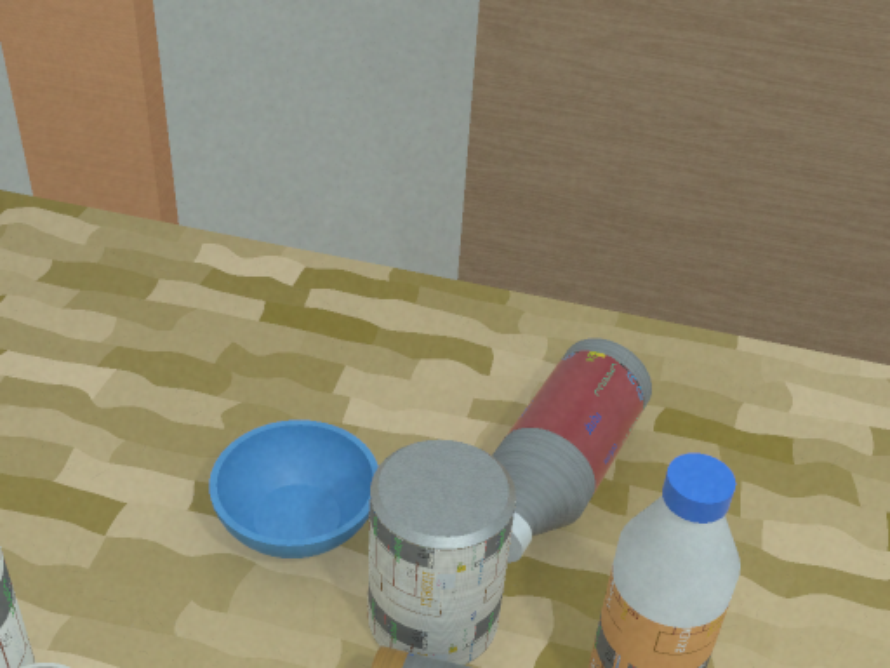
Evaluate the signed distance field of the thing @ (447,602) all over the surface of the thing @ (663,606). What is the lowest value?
54 mm
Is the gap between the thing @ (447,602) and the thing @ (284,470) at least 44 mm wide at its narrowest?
Nope
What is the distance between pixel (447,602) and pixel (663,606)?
114 mm
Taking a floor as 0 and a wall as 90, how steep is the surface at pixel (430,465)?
0 degrees
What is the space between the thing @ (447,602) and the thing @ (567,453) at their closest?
6 mm
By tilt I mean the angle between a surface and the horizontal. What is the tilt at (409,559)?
90 degrees
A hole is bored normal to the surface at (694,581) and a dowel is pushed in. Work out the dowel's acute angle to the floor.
25 degrees
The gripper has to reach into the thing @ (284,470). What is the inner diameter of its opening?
92 mm
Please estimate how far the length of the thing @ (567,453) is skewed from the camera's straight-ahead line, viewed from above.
26 degrees
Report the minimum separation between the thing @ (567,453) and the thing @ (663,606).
64 mm
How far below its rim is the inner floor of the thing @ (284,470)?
33 mm
